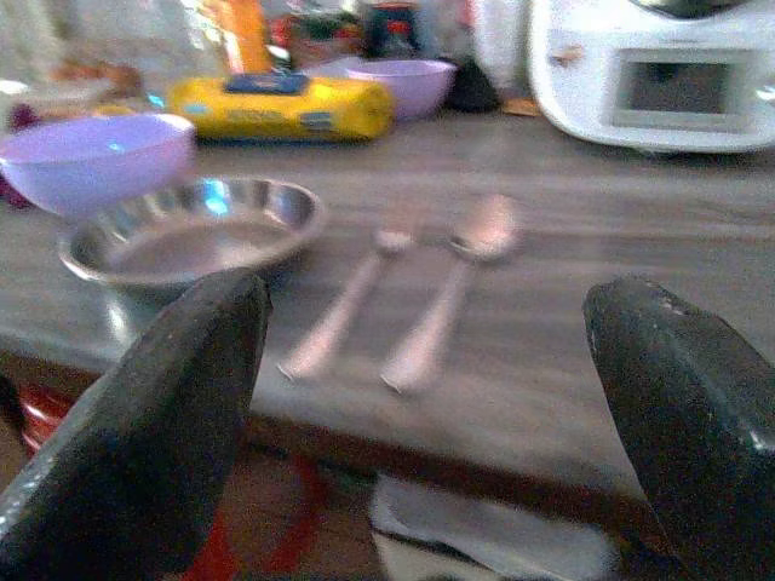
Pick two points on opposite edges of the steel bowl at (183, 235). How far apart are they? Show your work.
Physical size ≈ 14.0 cm
Endpoints: (65, 264), (322, 203)
Apparent size = sqrt((322 - 65)^2 + (264 - 203)^2) = 264 px
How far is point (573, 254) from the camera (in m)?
0.293
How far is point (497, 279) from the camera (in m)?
0.274
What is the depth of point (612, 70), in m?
0.443
